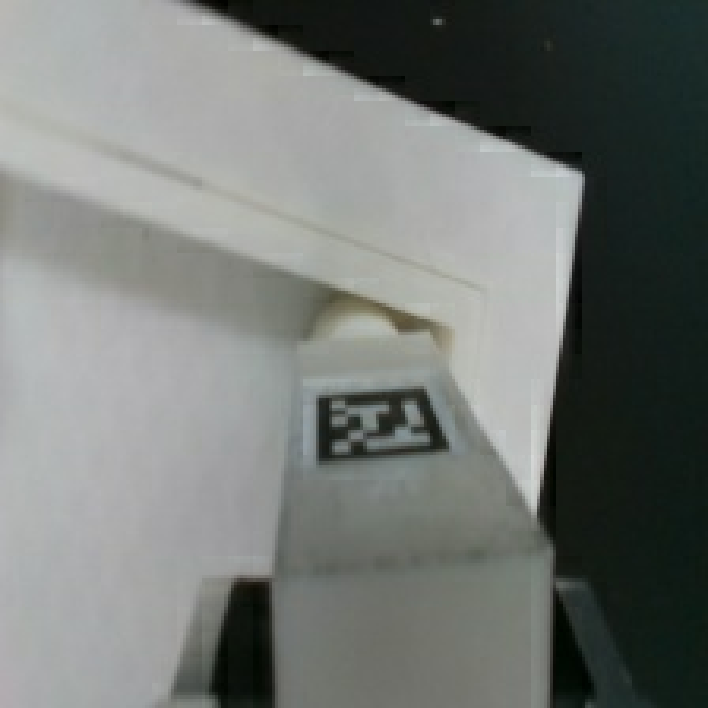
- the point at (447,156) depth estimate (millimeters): 116
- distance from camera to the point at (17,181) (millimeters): 132
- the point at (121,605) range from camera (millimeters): 148
